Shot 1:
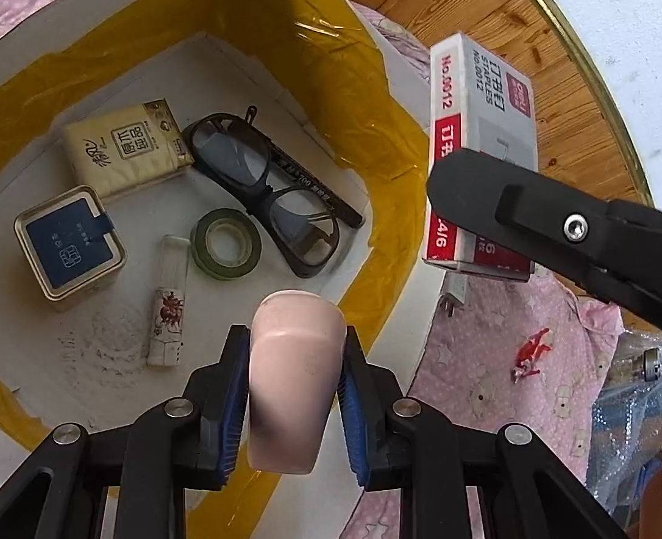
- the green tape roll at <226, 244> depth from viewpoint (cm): 24.7
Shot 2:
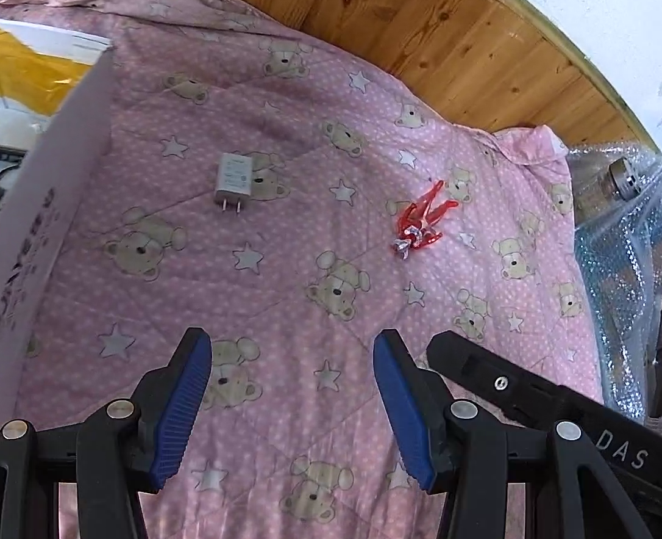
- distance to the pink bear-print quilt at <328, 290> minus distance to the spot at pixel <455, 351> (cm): 18.9
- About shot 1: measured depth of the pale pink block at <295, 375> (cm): 9.2
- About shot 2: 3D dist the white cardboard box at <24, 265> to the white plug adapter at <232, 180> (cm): 19.1
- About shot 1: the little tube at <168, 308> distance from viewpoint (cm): 20.9
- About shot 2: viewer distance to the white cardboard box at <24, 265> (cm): 17.7
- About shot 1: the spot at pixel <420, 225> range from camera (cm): 24.5
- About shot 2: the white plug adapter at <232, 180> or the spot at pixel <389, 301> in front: white plug adapter at <232, 180>
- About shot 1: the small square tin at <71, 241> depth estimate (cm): 14.5
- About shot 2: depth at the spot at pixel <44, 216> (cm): 18.9
